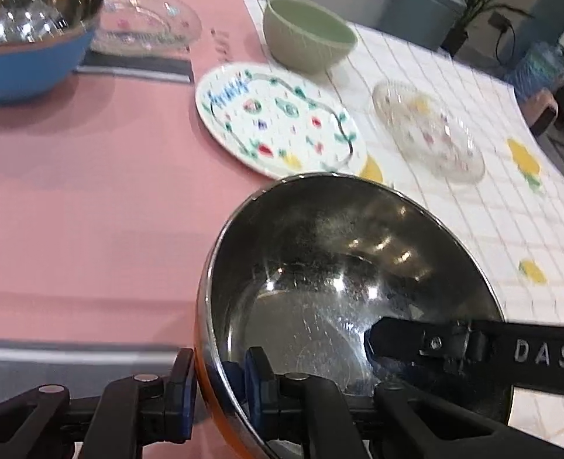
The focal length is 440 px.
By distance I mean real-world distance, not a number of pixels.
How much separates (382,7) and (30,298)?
171.0cm

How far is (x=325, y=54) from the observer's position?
0.389 m

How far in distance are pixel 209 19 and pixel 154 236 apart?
0.296 metres

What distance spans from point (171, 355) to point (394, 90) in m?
0.394

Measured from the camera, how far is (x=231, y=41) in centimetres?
40.9

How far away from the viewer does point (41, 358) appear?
0.172 meters

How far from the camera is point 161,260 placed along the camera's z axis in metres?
0.231

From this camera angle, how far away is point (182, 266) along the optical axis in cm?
23.5

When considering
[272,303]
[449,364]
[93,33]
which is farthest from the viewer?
[93,33]

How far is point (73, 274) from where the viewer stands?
0.204m

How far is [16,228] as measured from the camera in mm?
204

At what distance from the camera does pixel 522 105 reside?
1967 millimetres

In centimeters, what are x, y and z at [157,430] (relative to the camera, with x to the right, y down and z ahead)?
(-2.7, 4.6, 8.9)

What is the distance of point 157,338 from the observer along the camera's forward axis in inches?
8.01

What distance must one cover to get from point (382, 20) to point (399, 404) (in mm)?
1726

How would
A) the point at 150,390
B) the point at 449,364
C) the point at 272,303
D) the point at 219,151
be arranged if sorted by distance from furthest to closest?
the point at 219,151 → the point at 272,303 → the point at 449,364 → the point at 150,390

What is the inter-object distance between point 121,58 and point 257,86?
0.117 meters

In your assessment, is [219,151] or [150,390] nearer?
[150,390]

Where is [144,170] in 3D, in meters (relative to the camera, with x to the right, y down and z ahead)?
(-0.086, -0.038, 0.264)

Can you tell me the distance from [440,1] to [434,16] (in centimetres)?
6.5

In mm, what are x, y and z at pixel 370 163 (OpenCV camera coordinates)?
(76, -57, 370)

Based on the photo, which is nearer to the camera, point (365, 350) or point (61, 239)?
point (365, 350)

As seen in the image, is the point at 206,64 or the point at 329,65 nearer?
the point at 206,64
